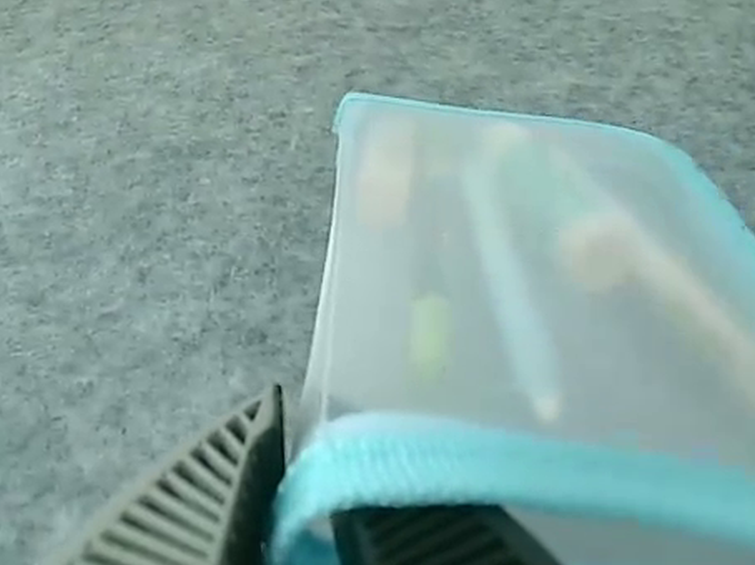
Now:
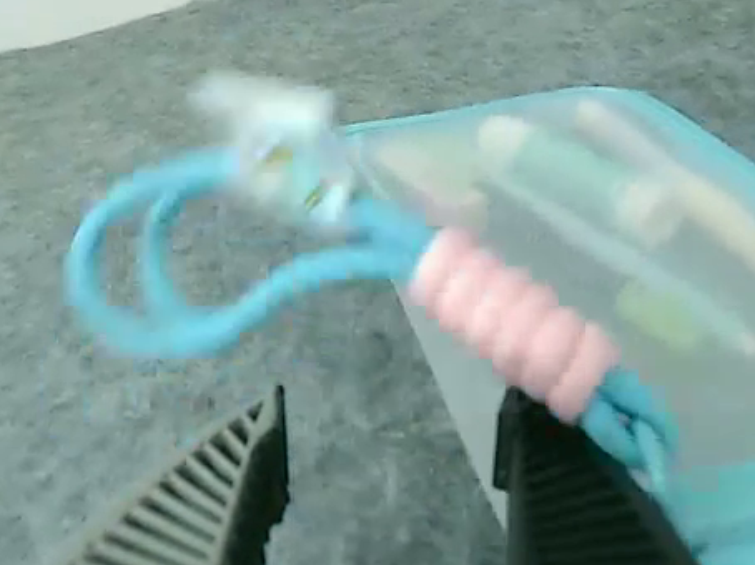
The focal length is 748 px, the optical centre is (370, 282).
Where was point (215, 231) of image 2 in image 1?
[282, 165]
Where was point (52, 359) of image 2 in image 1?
[104, 267]
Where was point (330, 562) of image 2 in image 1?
hidden
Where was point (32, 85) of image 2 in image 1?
out of view
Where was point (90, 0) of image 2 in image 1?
out of view
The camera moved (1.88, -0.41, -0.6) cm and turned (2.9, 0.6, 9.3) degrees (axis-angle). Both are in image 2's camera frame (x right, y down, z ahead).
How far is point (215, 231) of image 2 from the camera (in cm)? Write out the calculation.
In image 1: (282, 165)
Lens distortion: small
Without the rotation = (282, 165) rotated by (-2.9, -0.6, -9.3) degrees = (260, 219)
Disparity in x = 260 - 215 = 45 px
Pixels from centre = 260 - 370 = -110 px
Depth = (focal length × move right - pixels from centre × move ahead) / disparity = (748 × 1.88 - (-110) × (-0.6)) / 45 = (1406.24 - 66) / 45 = 1340.24 / 45 = 29.8 cm
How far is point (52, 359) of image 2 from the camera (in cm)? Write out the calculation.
In image 1: (104, 267)
Lens distortion: small
Without the rotation = (104, 267) rotated by (-2.9, -0.6, -9.3) degrees = (99, 349)
Disparity in x = 99 - 52 = 47 px
Pixels from centre = 99 - 370 = -271 px
Depth = (focal length × move right - pixels from centre × move ahead) / disparity = (748 × 1.88 - (-271) × (-0.6)) / 47 = (1406.24 - 162.6) / 47 = 1243.64 / 47 = 26.5 cm
